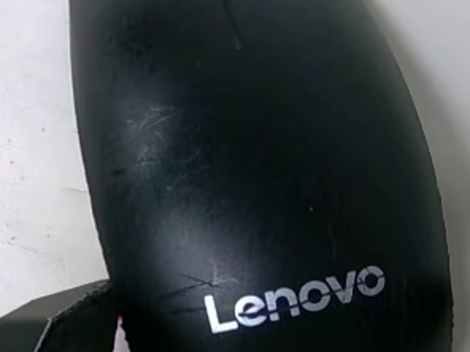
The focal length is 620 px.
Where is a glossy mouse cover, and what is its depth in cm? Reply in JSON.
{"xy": [267, 202], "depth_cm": 9.3}
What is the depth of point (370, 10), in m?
0.132
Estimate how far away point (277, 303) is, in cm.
9.0
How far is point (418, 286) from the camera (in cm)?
9.5
